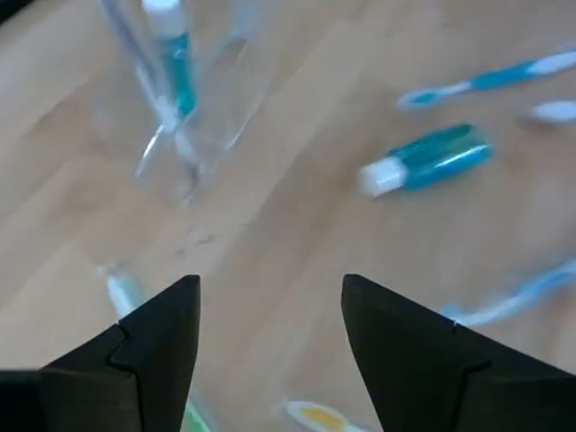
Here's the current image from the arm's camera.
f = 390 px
Query: Which way should the wrist camera pan, right or left, to bring the white cap near [383, 174] to the middle of the image?
Result: right
Query: Suppose the image is cut down the middle and the two halves trade places. Would the white cap near [383, 174] then sit in the right-hand half?
Result: no
